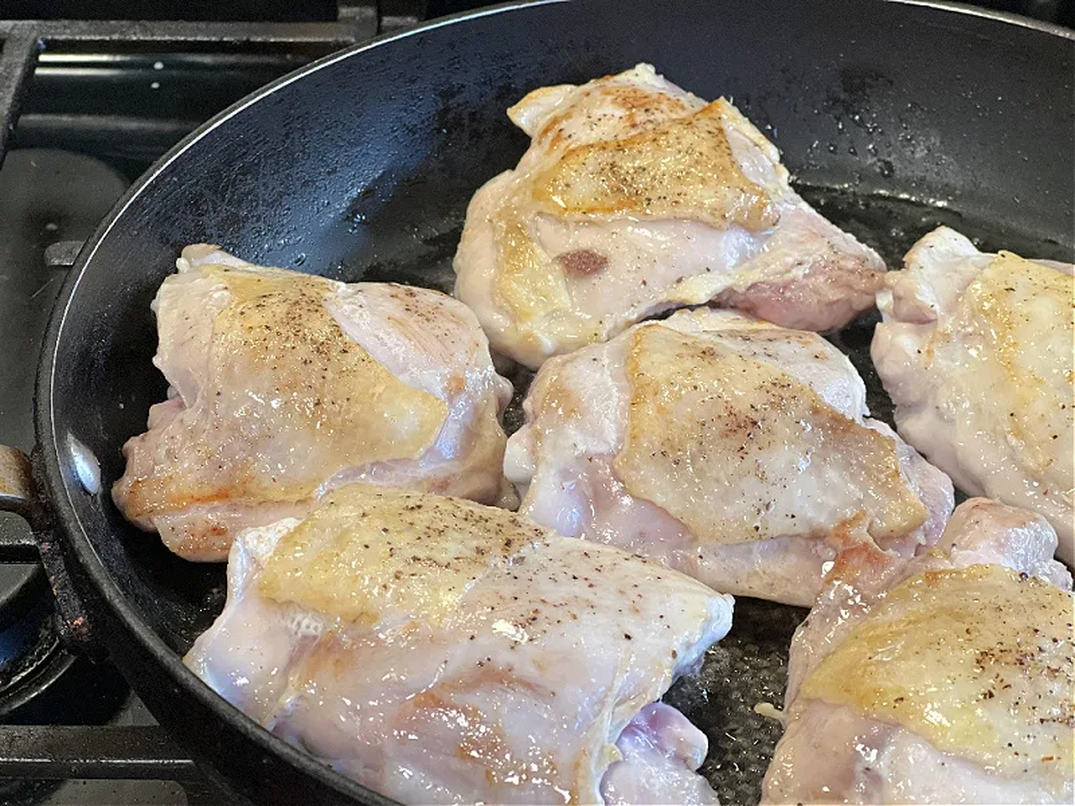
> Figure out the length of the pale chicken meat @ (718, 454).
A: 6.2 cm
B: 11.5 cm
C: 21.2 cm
B
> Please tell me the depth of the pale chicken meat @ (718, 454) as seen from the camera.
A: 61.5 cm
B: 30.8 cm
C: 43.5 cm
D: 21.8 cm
C
